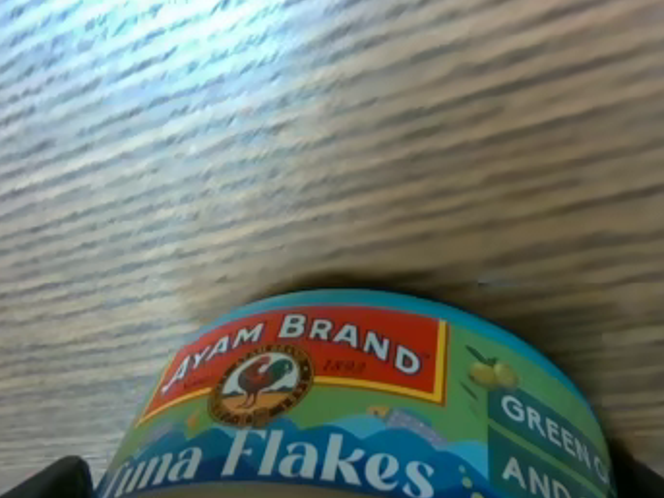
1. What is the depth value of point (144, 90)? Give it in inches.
Somewhere near 3.1 in.
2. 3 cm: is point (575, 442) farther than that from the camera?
Yep
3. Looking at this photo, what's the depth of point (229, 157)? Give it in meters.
It's roughly 0.082 m from the lens.
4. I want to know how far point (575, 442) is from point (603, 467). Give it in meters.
About 0.009 m.
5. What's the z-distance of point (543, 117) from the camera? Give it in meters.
0.067 m or so.
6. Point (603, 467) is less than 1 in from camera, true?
Nope
